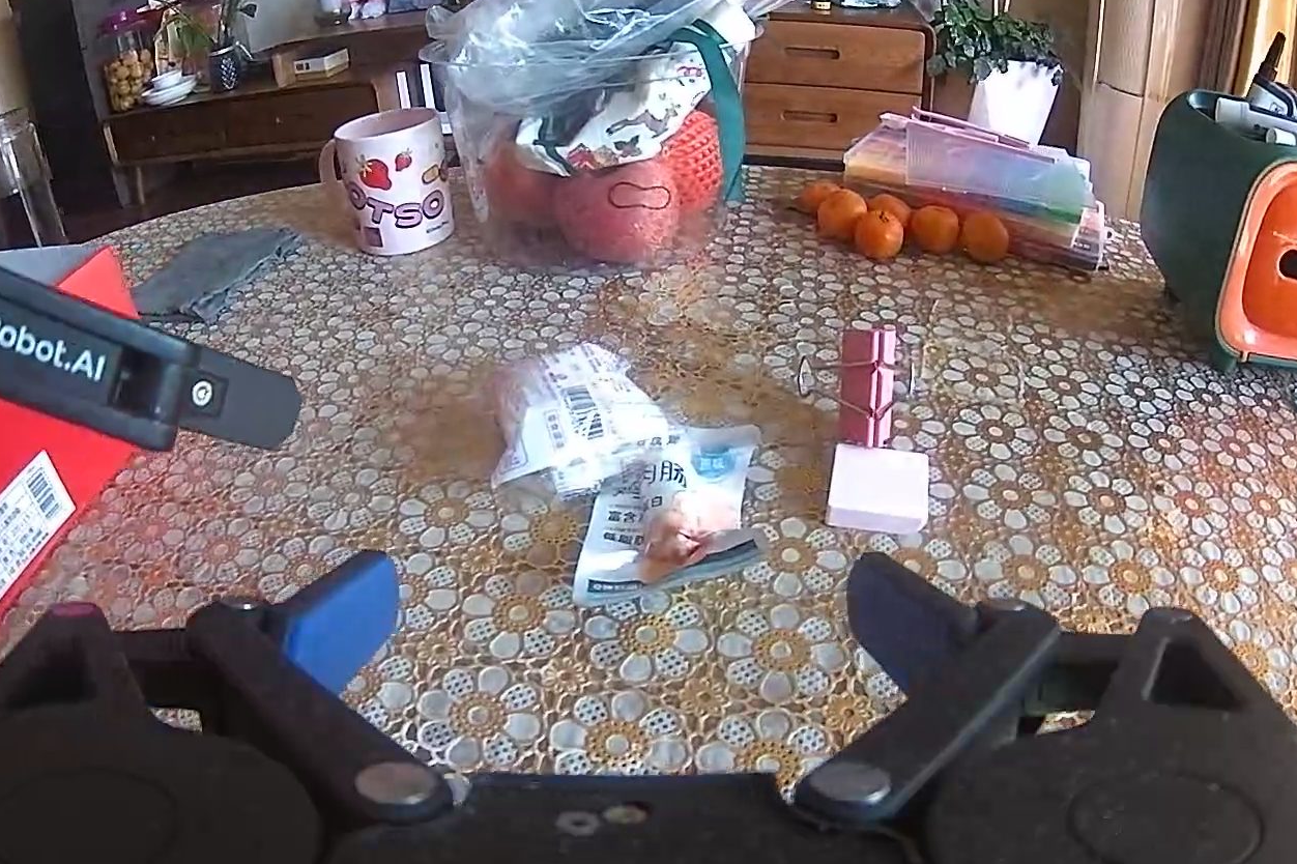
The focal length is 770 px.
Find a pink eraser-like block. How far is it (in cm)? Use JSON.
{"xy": [882, 488], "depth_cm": 30.7}
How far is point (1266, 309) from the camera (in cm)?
33.7
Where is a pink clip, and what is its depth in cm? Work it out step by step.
Position in the image: (864, 348)
Endpoints: (864, 446), (868, 329)
Span in pixels = sqrt((868 - 864)^2 + (446 - 329)^2) = 117 px
True span: about 5.1 cm
Distance from the camera = focal length * true span / span in pixels = 770 * 5.1 / 117 = 33.6 cm
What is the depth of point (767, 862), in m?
0.048
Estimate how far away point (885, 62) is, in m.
1.511
